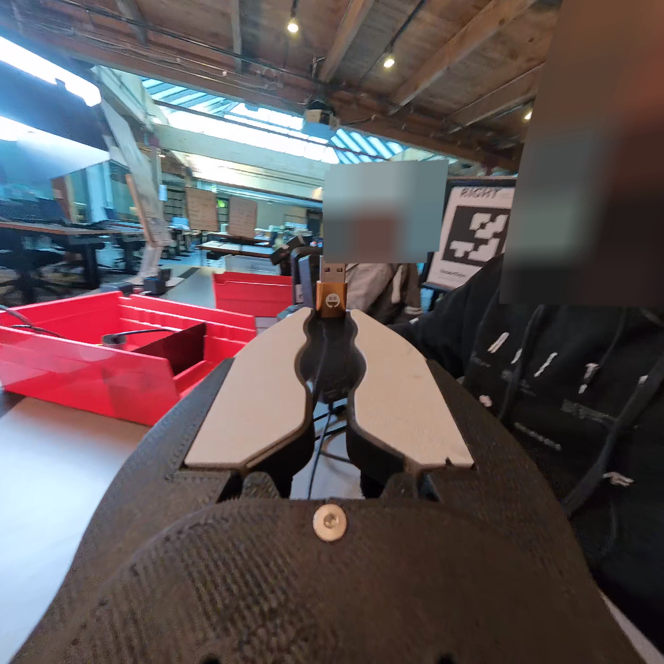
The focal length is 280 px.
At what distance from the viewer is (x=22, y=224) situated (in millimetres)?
2344

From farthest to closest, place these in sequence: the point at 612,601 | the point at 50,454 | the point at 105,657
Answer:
the point at 50,454 > the point at 612,601 > the point at 105,657

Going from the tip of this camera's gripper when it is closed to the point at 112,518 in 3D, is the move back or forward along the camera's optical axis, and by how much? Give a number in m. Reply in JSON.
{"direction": "back", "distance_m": 0.091}

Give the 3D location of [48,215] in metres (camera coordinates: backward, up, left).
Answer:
(-3.607, 1.507, 3.665)

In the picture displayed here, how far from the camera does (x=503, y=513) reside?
2.17 inches

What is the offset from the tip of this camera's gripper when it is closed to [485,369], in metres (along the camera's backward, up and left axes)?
(-0.262, -0.064, -0.224)

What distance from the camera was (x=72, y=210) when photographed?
4.164m

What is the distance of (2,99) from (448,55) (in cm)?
469.9

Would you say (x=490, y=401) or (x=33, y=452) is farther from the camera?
(x=490, y=401)

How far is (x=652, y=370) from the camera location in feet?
0.797

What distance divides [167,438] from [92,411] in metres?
0.398

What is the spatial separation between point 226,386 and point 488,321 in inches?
17.16

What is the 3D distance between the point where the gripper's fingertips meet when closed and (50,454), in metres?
0.355

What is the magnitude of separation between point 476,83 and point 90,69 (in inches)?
223.58

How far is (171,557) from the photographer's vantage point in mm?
45

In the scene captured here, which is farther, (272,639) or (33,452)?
(33,452)

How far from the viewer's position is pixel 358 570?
4.4 centimetres

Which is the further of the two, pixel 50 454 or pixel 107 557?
pixel 50 454

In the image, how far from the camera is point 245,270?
1.475m

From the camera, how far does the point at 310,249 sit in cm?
39.1

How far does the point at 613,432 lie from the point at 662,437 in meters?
0.029

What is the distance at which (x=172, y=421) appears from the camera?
0.072m

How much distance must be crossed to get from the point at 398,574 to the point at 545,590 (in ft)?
0.073

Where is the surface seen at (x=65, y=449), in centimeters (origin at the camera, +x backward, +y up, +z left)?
(-30.0, -12.6, 28.6)

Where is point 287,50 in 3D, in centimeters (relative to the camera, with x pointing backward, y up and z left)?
(-382.1, 385.9, 60.5)

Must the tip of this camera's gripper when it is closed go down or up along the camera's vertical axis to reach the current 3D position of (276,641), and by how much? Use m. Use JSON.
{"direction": "down", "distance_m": 0.051}

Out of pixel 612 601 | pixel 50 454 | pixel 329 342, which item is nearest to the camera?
pixel 329 342
